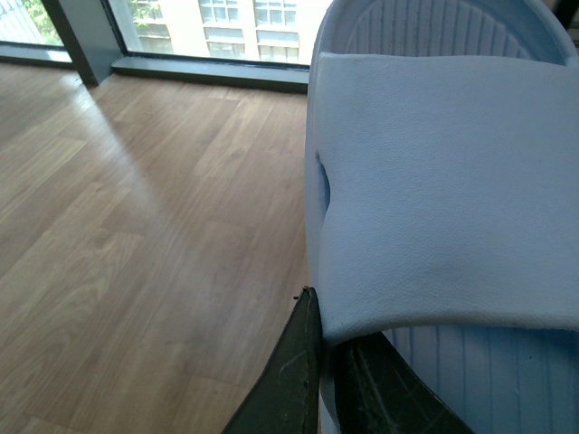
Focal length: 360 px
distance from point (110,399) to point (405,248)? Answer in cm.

58.6cm

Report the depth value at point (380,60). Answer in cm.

10.6cm

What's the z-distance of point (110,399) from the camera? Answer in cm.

52.0cm

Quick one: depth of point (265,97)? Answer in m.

1.083m

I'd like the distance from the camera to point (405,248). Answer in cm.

7.3cm

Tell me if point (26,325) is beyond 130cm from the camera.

No

